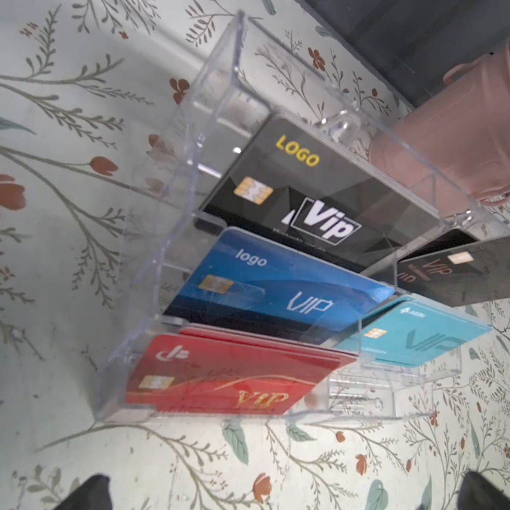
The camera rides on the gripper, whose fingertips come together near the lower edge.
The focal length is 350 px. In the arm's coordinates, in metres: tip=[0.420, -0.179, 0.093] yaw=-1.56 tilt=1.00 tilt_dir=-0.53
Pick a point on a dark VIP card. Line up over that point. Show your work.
Dark VIP card: at (294, 193)
Going straight down, the gripper lands at: (166, 471)
Error right in the image ≈ 0.003 m
Error up in the image ≈ 0.087 m
Image right, in the arm's axes = (cos(yaw), sin(yaw)) = (cos(-1.56), sin(-1.56)) = (0.011, -1.000)
Image up, in the arm's axes = (-sin(yaw), cos(yaw)) = (1.000, 0.011)
Move = error right · image right + error up · image up = 0.003 · (0.011, -1.000) + 0.087 · (1.000, 0.011) = (0.087, -0.002) m
New position = tip + move = (0.420, -0.179) + (0.087, -0.002) = (0.507, -0.181) m
Length of the move = √(0.087² + (-0.002)²) = 0.087 m
Lined up before moving (within 0.02 m)? 0.087 ≥ 0.02, so no
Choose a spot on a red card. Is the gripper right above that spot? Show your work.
Red card: at (200, 375)
Going straight down, the gripper lands at: (166, 471)
Error right in the image ≈ -0.006 m, after correcting for the viewing angle (in raw pixels, the point is right of the landing spot)
Error up in the image ≈ 0.034 m
Image right, in the arm's axes = (cos(yaw), sin(yaw)) = (cos(-1.56), sin(-1.56)) = (0.011, -1.000)
Image up, in the arm's axes = (-sin(yaw), cos(yaw)) = (1.000, 0.011)
Move = error right · image right + error up · image up = -0.006 · (0.011, -1.000) + 0.034 · (1.000, 0.011) = (0.034, 0.006) m
New position = tip + move = (0.420, -0.179) + (0.034, 0.006) = (0.454, -0.173) m
Length of the move = √(0.034² + 0.006²) = 0.035 m
Lined up (within 0.02 m)? 0.035 ≥ 0.02, so no
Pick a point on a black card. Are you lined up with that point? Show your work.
Black card: at (492, 269)
Going straight down, the gripper lands at: (166, 471)
Error right in the image ≈ 0.114 m
Error up in the image ≈ 0.084 m
Image right, in the arm's axes = (cos(yaw), sin(yaw)) = (cos(-1.56), sin(-1.56)) = (0.011, -1.000)
Image up, in the arm's axes = (-sin(yaw), cos(yaw)) = (1.000, 0.011)
Move = error right · image right + error up · image up = 0.114 · (0.011, -1.000) + 0.084 · (1.000, 0.011) = (0.085, -0.113) m
New position = tip + move = (0.420, -0.179) + (0.085, -0.113) = (0.505, -0.292) m
Length of the move = √(0.085² + (-0.113)²) = 0.141 m
Lined up (within 0.02 m)? 0.141 ≥ 0.02, so no
